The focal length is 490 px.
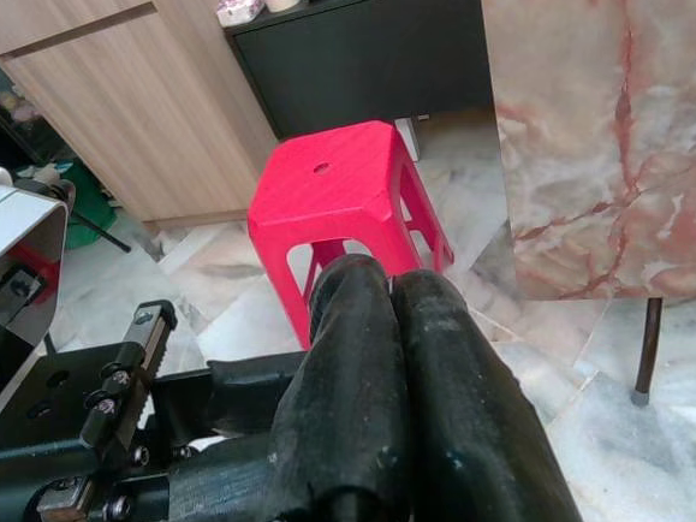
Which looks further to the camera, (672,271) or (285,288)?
(285,288)

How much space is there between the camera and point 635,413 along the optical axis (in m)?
0.83

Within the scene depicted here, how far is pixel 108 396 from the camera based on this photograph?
0.12 m

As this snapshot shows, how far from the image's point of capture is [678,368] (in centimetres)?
85.8

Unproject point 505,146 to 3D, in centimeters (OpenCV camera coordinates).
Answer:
(19.2, -14.1, 58.9)

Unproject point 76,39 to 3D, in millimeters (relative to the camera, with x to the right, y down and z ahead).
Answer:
(-649, -531, 1171)

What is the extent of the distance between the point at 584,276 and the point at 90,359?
2.347 feet

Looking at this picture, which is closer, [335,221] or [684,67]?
[684,67]

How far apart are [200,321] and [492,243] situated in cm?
81.4

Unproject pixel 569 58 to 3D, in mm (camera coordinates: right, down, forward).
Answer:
(232, -213, 500)

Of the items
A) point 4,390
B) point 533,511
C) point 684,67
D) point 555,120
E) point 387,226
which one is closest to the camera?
point 533,511

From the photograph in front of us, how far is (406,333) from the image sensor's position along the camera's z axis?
0.246 ft

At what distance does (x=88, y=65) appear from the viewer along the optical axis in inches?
48.12

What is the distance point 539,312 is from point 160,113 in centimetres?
106.3

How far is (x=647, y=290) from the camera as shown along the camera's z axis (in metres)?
0.70

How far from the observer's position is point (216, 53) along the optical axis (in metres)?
1.22

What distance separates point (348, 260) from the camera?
90 mm

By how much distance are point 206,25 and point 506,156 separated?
92.4cm

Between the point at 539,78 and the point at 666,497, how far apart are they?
671mm

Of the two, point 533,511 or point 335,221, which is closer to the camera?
point 533,511

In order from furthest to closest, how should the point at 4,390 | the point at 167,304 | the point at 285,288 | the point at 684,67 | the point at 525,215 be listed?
the point at 285,288, the point at 525,215, the point at 684,67, the point at 167,304, the point at 4,390

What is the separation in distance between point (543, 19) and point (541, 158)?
16.5cm

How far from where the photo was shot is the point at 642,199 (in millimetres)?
599
